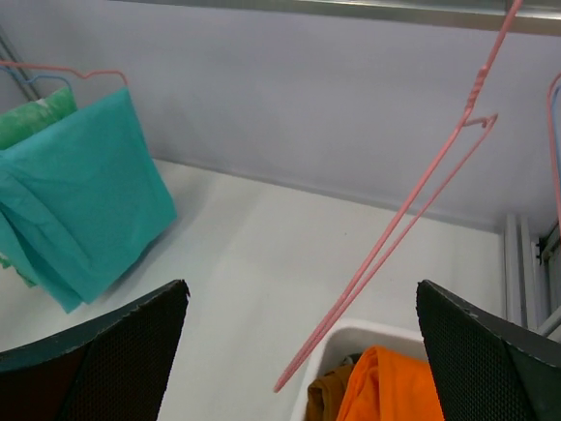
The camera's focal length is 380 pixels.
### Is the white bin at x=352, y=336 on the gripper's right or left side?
right

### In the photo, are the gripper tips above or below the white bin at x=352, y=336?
above

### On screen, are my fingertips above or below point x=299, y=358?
above

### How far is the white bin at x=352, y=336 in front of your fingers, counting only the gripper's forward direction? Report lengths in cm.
11.6

